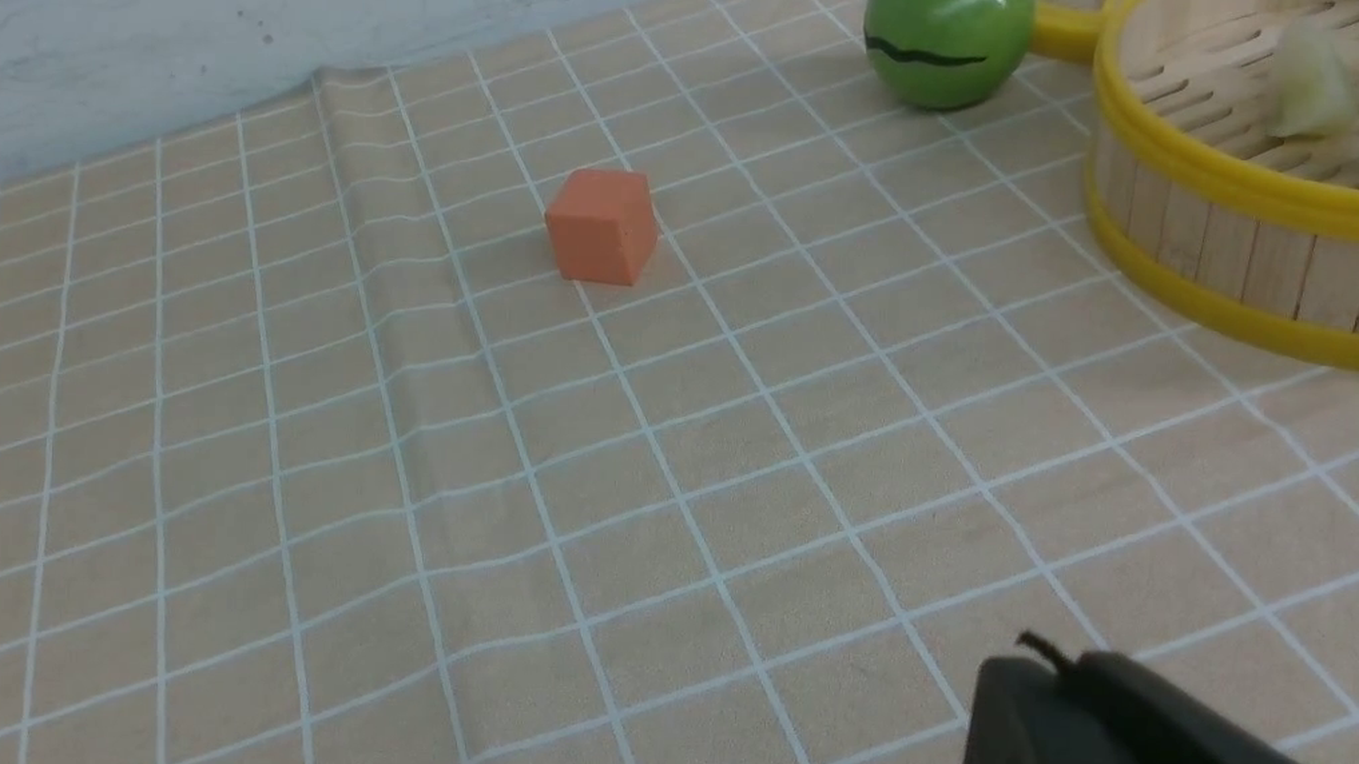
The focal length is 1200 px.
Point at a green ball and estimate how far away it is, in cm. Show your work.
Location: (949, 15)
Endpoints: (865, 28), (1032, 28)
Size in the image = 1032 - 865 = 167 px
Actual size ~ 7.3 cm
Depth = focal length * actual size / size in the image = 1200 * 7.3 / 167 = 52.5 cm
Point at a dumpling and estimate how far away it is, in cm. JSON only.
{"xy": [1318, 108], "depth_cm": 45.5}
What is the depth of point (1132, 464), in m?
0.402
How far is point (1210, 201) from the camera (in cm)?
41.2
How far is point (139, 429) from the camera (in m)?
0.523
